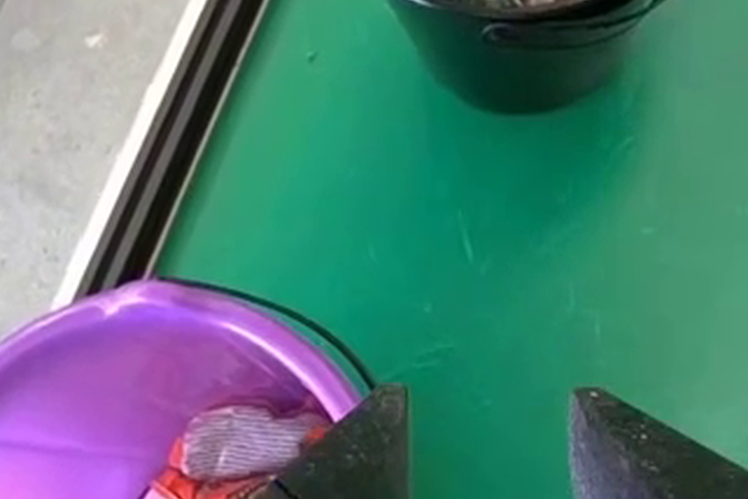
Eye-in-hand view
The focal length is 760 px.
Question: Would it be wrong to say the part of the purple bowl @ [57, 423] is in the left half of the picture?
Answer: no

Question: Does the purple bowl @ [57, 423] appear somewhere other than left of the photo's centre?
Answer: no

